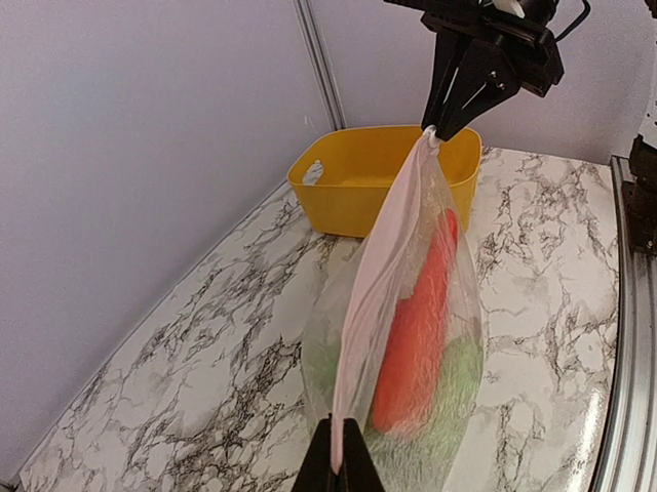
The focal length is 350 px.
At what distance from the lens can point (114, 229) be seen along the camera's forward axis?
523 mm

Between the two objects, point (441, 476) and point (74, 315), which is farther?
point (74, 315)

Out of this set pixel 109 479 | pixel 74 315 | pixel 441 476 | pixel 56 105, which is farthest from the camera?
pixel 74 315

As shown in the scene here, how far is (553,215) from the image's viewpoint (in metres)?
0.506

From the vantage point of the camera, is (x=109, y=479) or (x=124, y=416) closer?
(x=109, y=479)

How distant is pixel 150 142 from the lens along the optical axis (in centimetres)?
54.6

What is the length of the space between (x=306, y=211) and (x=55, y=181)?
1.410 ft

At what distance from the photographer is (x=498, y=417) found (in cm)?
31.3

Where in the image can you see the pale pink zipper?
(374, 278)

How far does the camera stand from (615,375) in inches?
11.51

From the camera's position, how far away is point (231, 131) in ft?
2.247

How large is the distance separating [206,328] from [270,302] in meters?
0.114

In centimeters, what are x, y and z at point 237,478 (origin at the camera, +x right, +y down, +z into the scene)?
(-11.2, 25.8, 33.0)

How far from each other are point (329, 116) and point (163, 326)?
698 mm

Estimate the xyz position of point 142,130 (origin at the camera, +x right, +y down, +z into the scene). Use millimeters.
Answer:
(-343, -218, 526)

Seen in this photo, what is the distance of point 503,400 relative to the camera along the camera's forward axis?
12.78 inches

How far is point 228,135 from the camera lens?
0.681 m

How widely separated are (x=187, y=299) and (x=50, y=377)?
0.307 m
